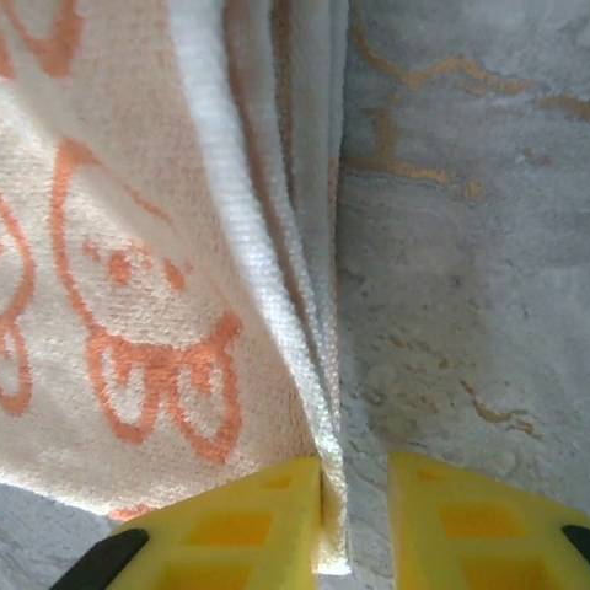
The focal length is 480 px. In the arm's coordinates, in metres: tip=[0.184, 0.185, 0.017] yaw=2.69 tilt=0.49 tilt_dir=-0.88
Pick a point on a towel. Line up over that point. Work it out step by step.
Towel: pixel (140, 246)
Spot straight below the gripper: (354, 477)
Offset right in the picture ≈ -0.046 m
Offset up in the picture ≈ 0.043 m
Picture right, in the arm's axes = (cos(yaw), sin(yaw)) = (cos(2.69), sin(2.69)) = (-0.900, 0.436)
Picture up, in the arm's axes = (-sin(yaw), cos(yaw)) = (-0.436, -0.900)
Move = offset right · picture right + offset up · picture up = -0.046 · (-0.900, 0.436) + 0.043 · (-0.436, -0.900) = (0.023, -0.059) m
Goal = tip + move = (0.184, 0.185) + (0.023, -0.059) = (0.207, 0.126) m
Distance to move = √(0.023² + (-0.059)²) = 0.063 m
Already lined up (within 0.02 m)? 0.063 ≥ 0.02, so no
